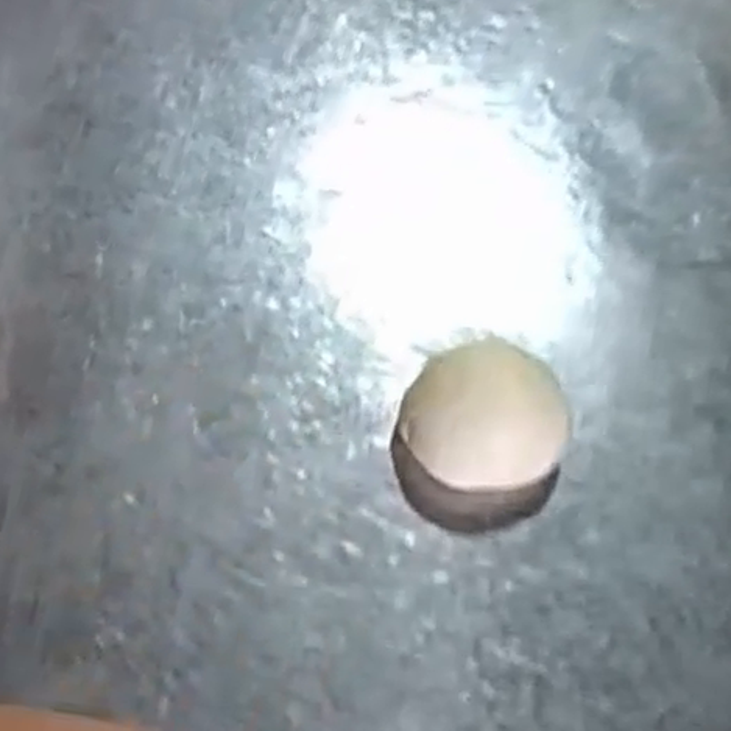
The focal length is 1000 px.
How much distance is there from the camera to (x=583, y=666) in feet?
1.71

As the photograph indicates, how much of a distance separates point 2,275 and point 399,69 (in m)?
0.29

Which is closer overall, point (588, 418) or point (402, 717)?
point (402, 717)

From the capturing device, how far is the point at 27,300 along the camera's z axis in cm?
57.5

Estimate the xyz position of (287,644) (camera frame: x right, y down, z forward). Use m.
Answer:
(-0.040, 0.139, 0.514)

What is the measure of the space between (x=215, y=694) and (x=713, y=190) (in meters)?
0.41

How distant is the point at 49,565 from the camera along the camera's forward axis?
51.8 cm

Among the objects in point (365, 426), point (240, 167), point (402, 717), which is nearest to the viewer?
point (402, 717)

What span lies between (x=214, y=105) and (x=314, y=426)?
223mm

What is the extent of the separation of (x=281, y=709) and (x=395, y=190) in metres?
0.31

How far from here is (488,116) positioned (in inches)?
25.61

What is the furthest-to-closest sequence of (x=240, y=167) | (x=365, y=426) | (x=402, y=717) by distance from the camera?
(x=240, y=167)
(x=365, y=426)
(x=402, y=717)

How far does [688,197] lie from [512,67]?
137 millimetres

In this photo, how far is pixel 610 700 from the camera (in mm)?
516

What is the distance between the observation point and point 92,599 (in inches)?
20.29

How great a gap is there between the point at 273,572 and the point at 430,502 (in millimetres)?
89

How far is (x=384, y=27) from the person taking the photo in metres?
0.66

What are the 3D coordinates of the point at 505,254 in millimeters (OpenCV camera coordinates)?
(81, -66, 602)

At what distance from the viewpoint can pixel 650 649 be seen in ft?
1.72

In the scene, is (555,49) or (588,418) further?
(555,49)

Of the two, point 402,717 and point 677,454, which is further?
point 677,454

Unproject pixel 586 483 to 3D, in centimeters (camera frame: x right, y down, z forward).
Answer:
(11.3, 6.0, 55.1)

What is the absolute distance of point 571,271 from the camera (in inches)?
23.61
